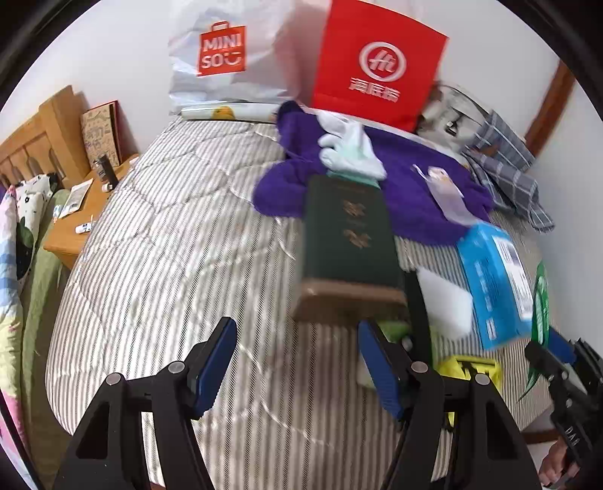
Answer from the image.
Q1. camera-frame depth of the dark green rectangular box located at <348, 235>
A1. 170 millimetres.

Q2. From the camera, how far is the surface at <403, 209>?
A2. 237 millimetres.

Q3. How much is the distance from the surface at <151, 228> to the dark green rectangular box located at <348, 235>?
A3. 211 millimetres.

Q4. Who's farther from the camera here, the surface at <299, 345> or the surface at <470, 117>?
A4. The surface at <470, 117>.

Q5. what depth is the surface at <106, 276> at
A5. 184 millimetres.

